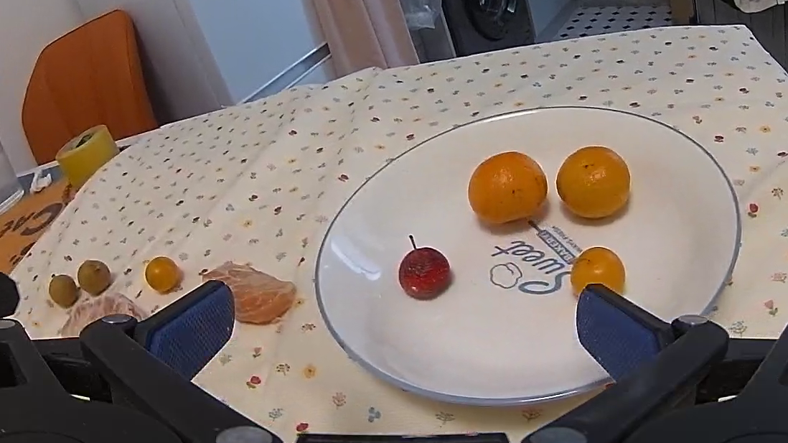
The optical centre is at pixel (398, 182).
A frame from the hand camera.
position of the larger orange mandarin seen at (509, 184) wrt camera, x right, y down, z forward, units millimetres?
(54, 13, 271)
